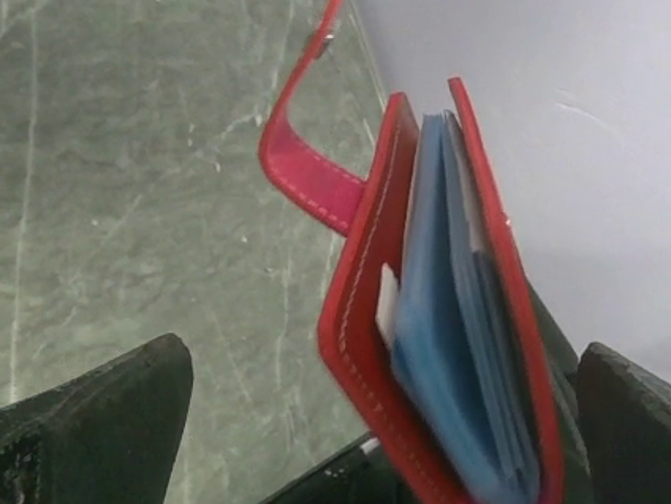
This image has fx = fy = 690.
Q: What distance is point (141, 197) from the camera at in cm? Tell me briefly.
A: Maybe 55.9cm.
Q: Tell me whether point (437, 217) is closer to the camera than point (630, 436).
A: No
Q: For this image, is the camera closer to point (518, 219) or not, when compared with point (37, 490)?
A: No
